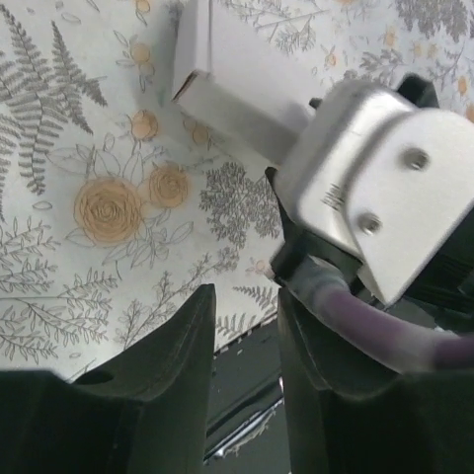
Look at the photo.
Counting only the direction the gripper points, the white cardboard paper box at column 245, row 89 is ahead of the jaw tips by 0.147 m.
